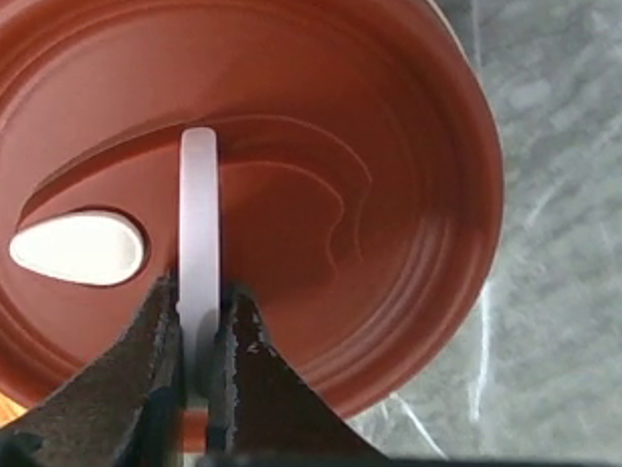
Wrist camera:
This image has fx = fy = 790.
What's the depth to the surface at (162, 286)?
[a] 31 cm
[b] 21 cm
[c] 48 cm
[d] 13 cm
d
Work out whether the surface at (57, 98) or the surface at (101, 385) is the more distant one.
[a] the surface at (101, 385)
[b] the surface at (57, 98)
b
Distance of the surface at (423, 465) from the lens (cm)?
3 cm.
